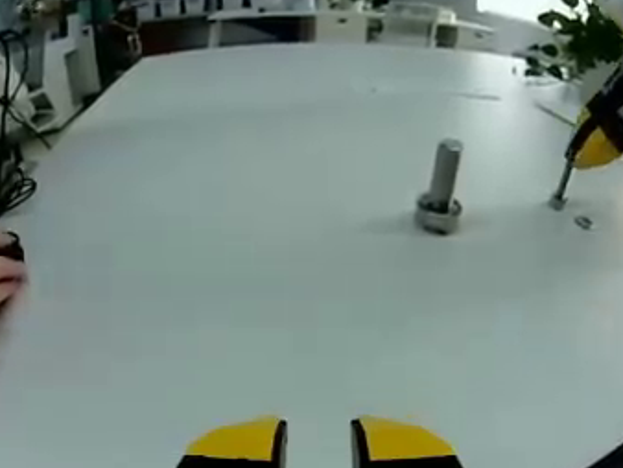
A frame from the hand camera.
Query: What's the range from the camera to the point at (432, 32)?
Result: 259.0 centimeters
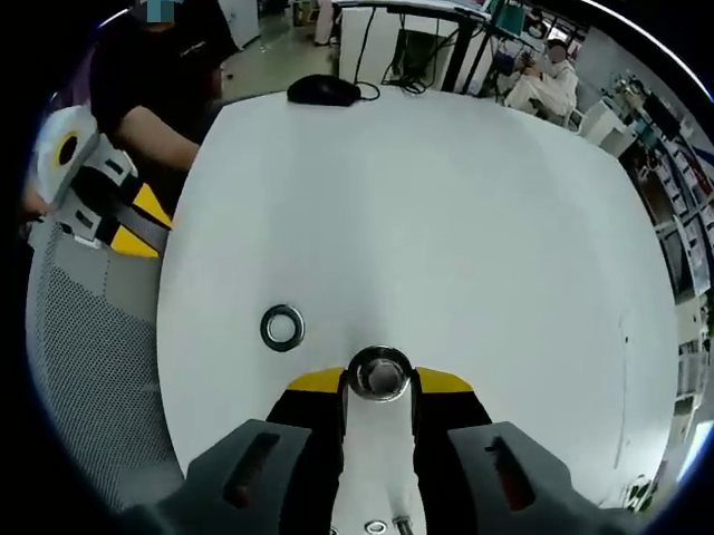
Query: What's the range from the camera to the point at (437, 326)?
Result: 17.8 centimeters
